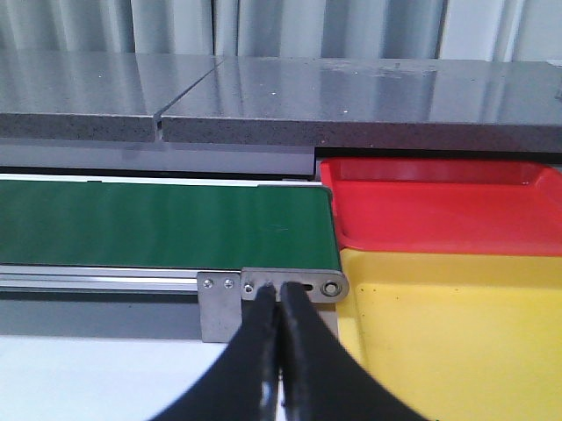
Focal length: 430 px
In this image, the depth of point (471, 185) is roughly 625 millimetres.
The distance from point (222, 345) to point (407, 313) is 163 millimetres.
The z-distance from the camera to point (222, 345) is 352 millimetres.
